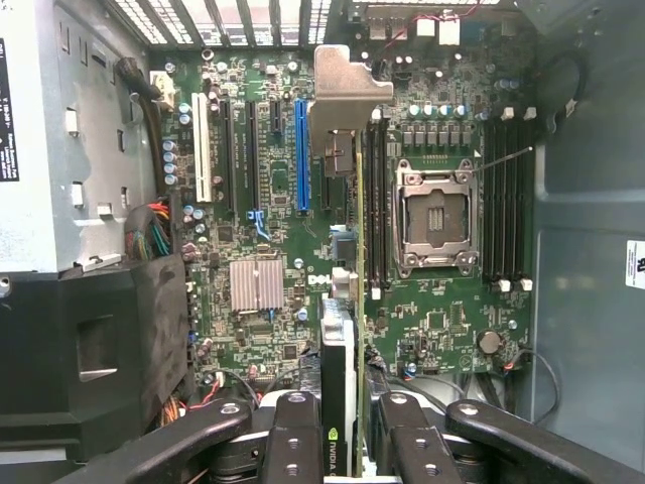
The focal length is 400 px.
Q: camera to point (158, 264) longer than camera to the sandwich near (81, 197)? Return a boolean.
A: not found
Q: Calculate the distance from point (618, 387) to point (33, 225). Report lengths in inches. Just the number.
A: 14.1
